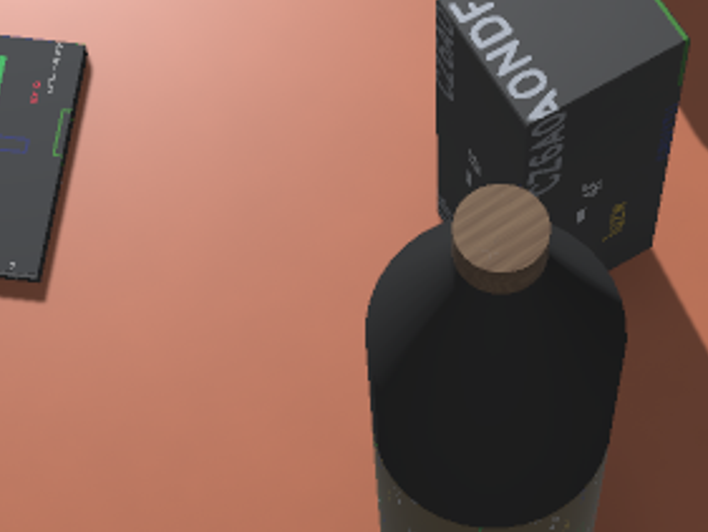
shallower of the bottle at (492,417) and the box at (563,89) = bottle
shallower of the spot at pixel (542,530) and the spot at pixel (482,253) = spot at pixel (482,253)
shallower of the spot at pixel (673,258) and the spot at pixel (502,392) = spot at pixel (502,392)
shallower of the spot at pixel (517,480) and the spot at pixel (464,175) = spot at pixel (517,480)
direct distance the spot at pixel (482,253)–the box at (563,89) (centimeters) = 18.3
